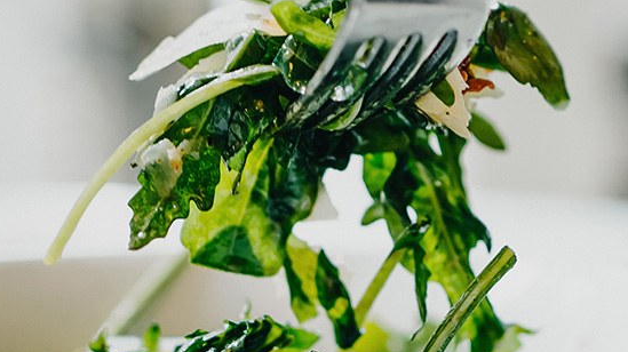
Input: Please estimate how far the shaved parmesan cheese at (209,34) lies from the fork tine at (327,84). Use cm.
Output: 5.4 centimetres.
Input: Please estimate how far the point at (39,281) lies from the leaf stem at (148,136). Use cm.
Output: 13.8 centimetres.
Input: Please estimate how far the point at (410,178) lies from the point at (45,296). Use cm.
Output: 12.8 centimetres.
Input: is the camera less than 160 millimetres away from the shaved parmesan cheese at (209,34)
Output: No.
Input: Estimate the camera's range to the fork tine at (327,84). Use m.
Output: 0.293 metres.
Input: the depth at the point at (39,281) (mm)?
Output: 443 millimetres.
